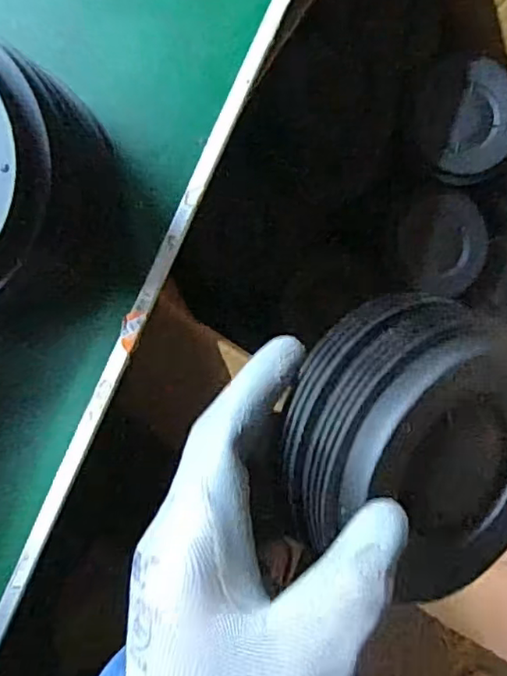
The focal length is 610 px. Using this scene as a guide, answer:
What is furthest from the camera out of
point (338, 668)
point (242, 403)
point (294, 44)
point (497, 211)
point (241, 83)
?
point (497, 211)

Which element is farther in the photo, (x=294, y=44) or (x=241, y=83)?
(x=294, y=44)

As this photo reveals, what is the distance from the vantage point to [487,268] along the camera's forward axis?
2.202 ft

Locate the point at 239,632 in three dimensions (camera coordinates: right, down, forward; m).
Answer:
(-0.004, 0.090, 0.194)

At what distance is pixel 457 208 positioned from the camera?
0.603 meters

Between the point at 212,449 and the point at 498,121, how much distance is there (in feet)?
1.646

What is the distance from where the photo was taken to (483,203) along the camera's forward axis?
613 mm

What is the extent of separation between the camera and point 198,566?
0.200 m

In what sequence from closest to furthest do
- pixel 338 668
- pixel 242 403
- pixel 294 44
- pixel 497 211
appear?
pixel 338 668, pixel 242 403, pixel 294 44, pixel 497 211

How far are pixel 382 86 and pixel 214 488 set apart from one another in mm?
466

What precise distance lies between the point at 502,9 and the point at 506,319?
1.083ft

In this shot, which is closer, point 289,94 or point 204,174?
point 204,174

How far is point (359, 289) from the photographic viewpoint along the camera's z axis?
2.027ft

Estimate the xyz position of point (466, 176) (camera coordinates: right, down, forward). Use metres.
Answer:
(0.215, -0.163, 0.586)

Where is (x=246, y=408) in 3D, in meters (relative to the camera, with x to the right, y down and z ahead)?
(-0.002, 0.025, 0.219)

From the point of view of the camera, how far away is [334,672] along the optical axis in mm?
190

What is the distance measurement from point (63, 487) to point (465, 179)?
46.2cm

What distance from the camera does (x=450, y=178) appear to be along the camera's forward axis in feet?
1.922

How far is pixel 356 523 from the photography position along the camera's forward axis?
0.205 meters

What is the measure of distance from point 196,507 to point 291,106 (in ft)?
1.429

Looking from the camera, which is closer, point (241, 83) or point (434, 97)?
point (241, 83)

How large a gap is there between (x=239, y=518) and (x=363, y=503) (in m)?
0.043

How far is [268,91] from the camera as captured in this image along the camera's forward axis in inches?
21.12
